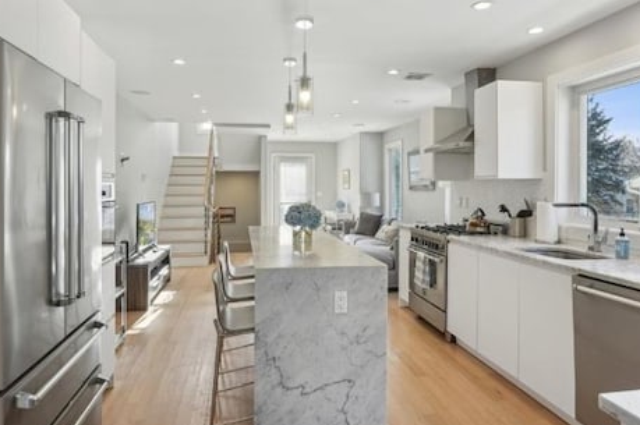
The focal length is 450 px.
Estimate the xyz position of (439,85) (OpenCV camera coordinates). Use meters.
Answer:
(1.42, -1.51, 5.31)

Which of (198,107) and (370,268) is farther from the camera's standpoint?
(198,107)

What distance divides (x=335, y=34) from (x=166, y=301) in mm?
3809

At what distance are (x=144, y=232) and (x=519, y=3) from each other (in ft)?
15.8

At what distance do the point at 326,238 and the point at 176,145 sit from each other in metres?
7.65

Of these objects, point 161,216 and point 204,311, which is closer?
point 204,311

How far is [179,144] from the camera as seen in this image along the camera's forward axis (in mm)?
10544

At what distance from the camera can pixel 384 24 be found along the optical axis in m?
3.32

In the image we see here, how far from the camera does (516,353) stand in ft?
10.0

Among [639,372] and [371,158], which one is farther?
[371,158]

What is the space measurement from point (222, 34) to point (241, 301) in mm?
2106

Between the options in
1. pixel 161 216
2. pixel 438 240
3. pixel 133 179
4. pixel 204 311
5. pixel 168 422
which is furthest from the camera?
pixel 161 216

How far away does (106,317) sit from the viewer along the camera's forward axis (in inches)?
116

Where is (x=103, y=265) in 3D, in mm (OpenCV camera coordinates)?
(-1428, 349, 2935)

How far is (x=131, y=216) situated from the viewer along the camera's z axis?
631cm

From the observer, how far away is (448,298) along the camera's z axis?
4.04m

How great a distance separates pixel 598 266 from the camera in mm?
2509

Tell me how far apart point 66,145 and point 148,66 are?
9.68 feet

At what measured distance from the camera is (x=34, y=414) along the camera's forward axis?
5.47 ft

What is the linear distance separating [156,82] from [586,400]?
499cm

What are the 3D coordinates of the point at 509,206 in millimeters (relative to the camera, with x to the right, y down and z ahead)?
(1812, -54, 4308)

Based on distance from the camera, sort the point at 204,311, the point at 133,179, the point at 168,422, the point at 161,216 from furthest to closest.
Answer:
the point at 161,216
the point at 133,179
the point at 204,311
the point at 168,422

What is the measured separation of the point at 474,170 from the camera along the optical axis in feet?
14.0
